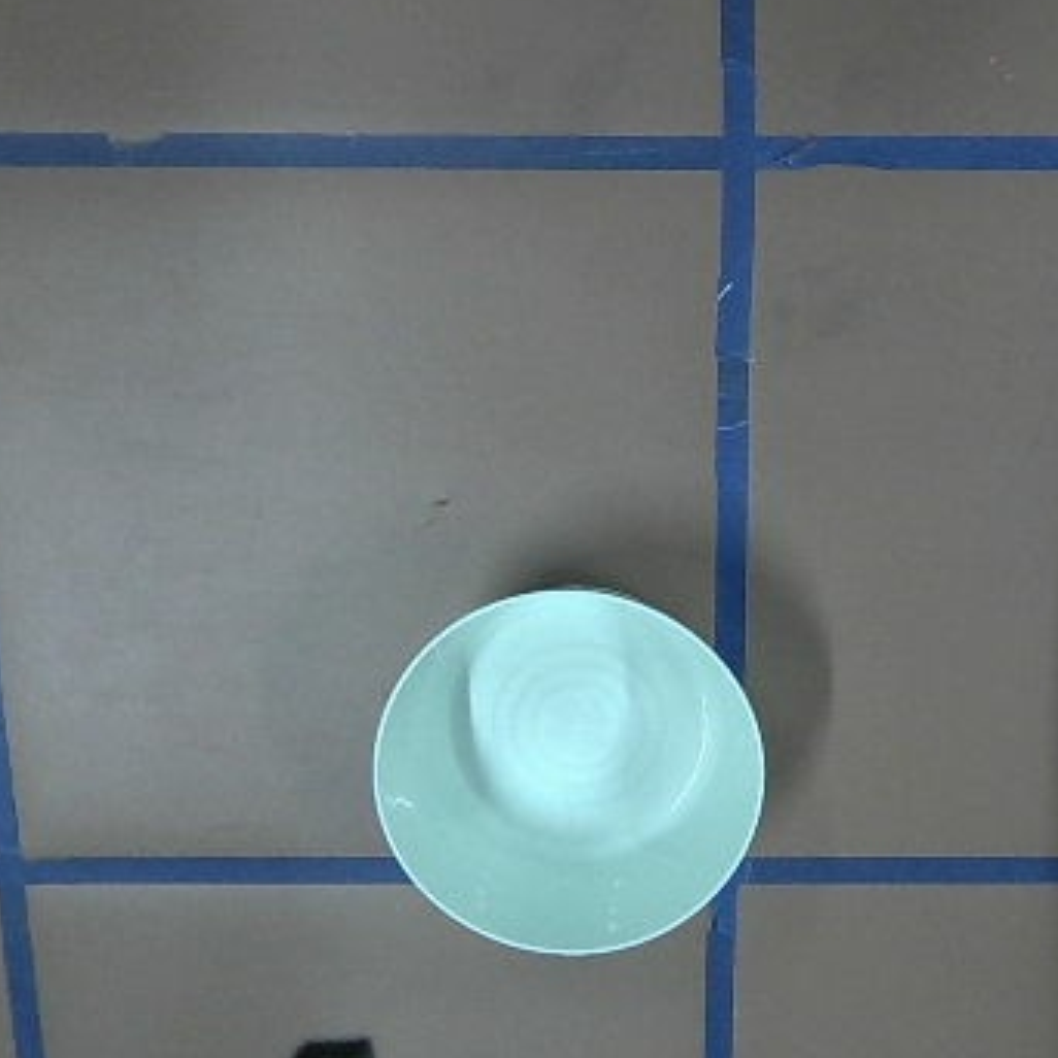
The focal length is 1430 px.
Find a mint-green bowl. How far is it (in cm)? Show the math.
Location: (564, 737)
Endpoints: (396, 686), (740, 858)
Apparent size = √((740 − 396)² + (858 − 686)²) = 385 px
Real size ≈ 11.9 cm
Distance from the camera = focal length × real size ÷ apparent size = 1430 × 11.9 ÷ 385 = 44.2 cm
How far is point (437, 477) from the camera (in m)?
0.457
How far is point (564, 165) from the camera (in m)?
0.434
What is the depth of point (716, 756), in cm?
46.5
